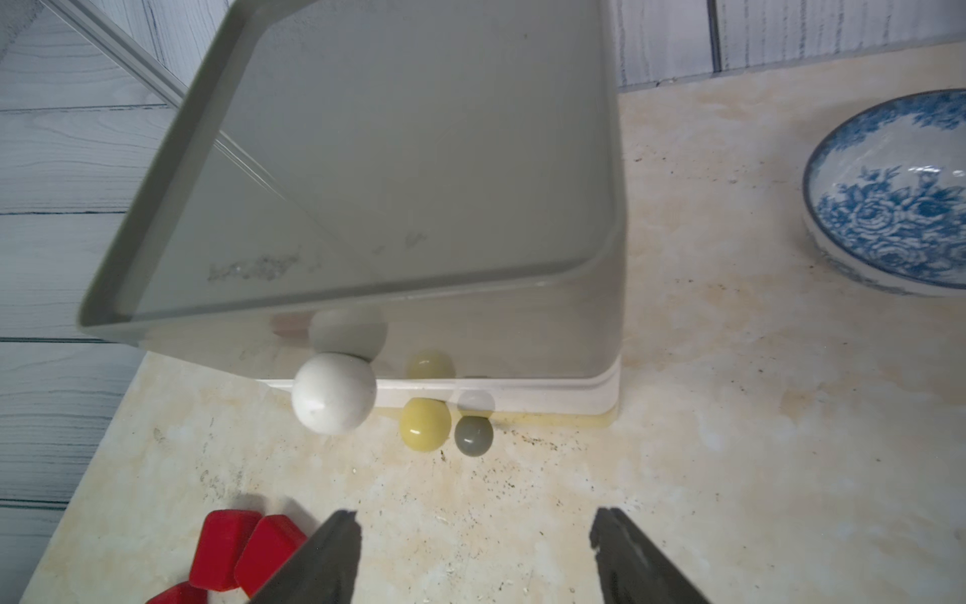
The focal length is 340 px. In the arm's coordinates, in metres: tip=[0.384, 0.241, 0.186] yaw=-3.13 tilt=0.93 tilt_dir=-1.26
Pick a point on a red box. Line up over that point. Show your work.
Red box: pixel (229, 525)
Spot straight below the gripper: (567, 495)
Offset right in the image: about -0.309 m
Offset up in the image: about -0.028 m
Image right, in the arm's axes = (cos(yaw), sin(yaw)) = (cos(-3.13), sin(-3.13)) = (-1.000, -0.012)
Image up, in the arm's axes = (-sin(yaw), cos(yaw)) = (0.012, -1.000)
Move = offset right * image right + offset up * image up = -0.309 * (-1.000, -0.012) + (-0.028) * (0.012, -1.000) = (0.309, 0.032) m
Goal = tip + move = (0.384, 0.241) + (0.309, 0.032) = (0.693, 0.273) m
Length of the move = sqrt(0.309^2 + 0.032^2) = 0.311 m
Lined up already (within 0.02 m)? 0.311 >= 0.02, so no
